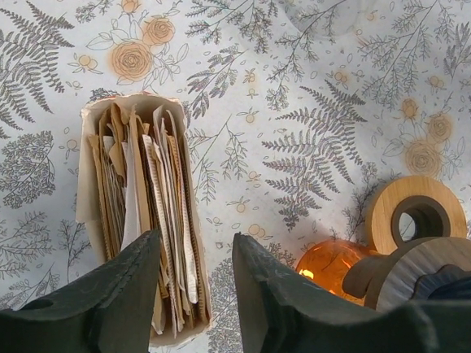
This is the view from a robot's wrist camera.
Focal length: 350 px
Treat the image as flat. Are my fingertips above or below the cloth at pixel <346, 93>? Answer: Below
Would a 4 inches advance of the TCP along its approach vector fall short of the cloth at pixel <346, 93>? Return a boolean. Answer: True
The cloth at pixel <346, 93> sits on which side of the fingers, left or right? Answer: right
